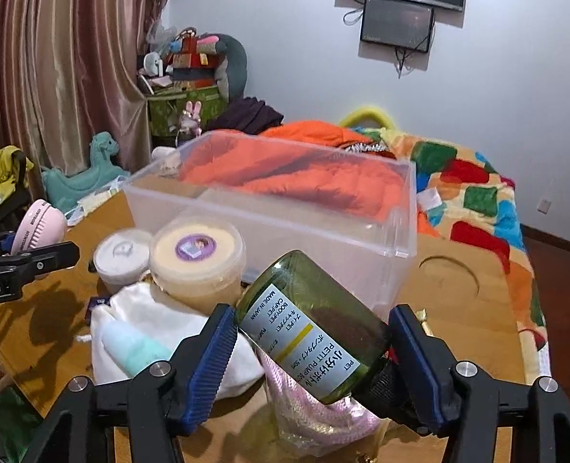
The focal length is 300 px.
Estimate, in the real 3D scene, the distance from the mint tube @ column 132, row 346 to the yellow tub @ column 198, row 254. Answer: 0.075 metres
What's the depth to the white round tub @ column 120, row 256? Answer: 0.236 metres
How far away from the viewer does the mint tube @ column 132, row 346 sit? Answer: 0.138 metres
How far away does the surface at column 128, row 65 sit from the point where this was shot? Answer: 1.556 metres
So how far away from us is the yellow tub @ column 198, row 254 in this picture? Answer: 0.192 metres
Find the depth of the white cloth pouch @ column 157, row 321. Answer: 0.171 metres
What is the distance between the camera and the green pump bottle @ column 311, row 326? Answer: 0.093 metres
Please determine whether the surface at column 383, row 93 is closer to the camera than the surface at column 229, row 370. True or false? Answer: false
